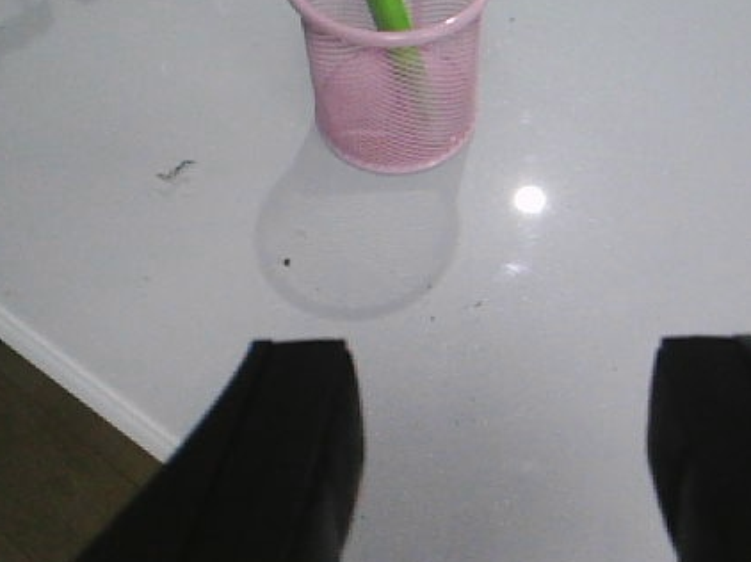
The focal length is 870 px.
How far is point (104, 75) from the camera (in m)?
0.448
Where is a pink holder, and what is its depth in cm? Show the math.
Pixel: (395, 91)
Opposite edges: (308, 54), (481, 12)
Size in the image = √((481 − 308)² + (54 − 12)²) = 178 px
Real size ≈ 7.6 cm
Depth = focal length × real size / size in the image = 870 × 7.6 / 178 = 37.1 cm
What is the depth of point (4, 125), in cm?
42.7
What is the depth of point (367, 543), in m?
0.328
